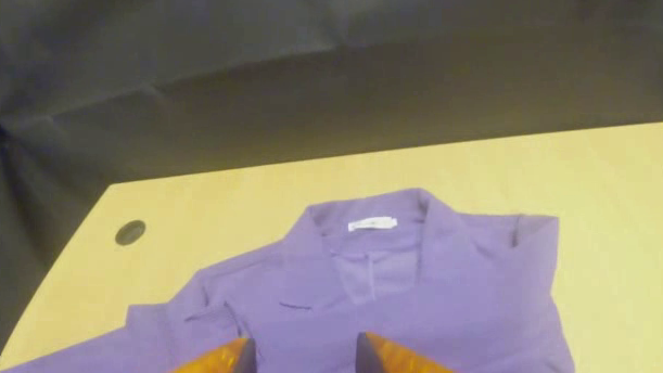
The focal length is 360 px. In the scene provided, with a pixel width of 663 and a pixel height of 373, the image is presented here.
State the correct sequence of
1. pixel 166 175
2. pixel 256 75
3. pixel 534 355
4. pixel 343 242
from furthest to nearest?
pixel 166 175
pixel 256 75
pixel 343 242
pixel 534 355

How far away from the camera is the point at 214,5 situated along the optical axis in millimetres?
405

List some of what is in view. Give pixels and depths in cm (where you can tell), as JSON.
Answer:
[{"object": "small white label", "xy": [371, 223], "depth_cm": 39.7}, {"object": "garment", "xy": [383, 293]}, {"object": "tabletop", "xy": [644, 271]}]

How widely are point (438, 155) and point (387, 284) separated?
262 millimetres

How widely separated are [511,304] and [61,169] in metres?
0.951

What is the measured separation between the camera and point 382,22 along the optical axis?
403 millimetres

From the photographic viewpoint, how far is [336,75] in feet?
1.527

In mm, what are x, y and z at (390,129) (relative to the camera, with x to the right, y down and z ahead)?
(88, -96, 519)

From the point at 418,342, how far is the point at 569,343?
143 millimetres

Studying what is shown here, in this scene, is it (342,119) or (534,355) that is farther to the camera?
(342,119)

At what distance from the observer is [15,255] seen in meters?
0.844

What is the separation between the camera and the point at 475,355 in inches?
9.34

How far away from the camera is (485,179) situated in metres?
0.453

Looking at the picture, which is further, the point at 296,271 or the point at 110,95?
the point at 110,95

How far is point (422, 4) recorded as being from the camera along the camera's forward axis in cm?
38.0

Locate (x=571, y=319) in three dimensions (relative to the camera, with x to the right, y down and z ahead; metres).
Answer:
(0.226, 0.130, 0.252)

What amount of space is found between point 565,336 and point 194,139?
601 mm

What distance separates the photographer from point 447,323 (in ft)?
0.878
